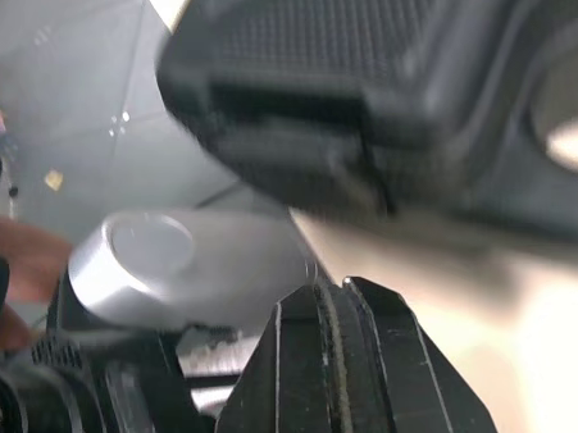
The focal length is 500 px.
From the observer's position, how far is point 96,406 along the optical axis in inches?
8.90

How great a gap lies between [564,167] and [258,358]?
0.212 feet

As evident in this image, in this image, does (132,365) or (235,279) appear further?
(235,279)

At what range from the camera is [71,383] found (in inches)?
8.91

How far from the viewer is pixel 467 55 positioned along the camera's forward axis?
8.7 centimetres

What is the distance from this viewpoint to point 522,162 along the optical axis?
92 millimetres

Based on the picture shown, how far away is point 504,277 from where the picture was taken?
10.8cm

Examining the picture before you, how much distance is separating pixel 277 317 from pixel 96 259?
0.280 meters

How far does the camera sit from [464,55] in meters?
0.087

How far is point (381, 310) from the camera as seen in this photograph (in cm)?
7.6

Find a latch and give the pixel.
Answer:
(292, 153)

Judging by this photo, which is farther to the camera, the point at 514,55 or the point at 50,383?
the point at 50,383

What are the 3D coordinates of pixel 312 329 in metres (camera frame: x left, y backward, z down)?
(-0.003, -0.072, 0.017)

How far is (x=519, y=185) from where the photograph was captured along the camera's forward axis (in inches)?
3.59

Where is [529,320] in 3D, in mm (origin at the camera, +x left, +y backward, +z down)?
(-51, -103, 22)

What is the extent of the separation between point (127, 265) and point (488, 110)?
27.6cm
